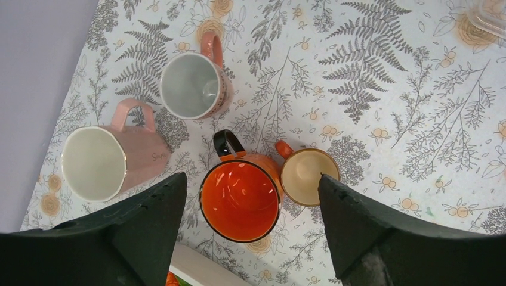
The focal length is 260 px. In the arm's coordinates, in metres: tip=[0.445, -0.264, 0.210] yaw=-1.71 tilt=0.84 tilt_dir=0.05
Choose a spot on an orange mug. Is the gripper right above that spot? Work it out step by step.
Orange mug: at (241, 196)
Going straight down, the gripper lands at: (279, 155)
Error right in the image ≈ -0.053 m
Error up in the image ≈ -0.058 m
Image right, in the arm's axes = (cos(yaw), sin(yaw)) = (cos(-1.71), sin(-1.71)) = (-0.139, -0.990)
Image up, in the arm's axes = (-sin(yaw), cos(yaw)) = (0.990, -0.139)
Move = error right × image right + error up × image up = -0.053 × (-0.139, -0.990) + (-0.058) × (0.990, -0.139) = (-0.050, 0.061) m
Goal = tip + move = (0.445, -0.264) + (-0.050, 0.061) = (0.395, -0.203) m
Distance to move = √((-0.050)² + 0.061²) = 0.079 m
Lined up (within 0.02 m)? 0.079 ≥ 0.02, so no
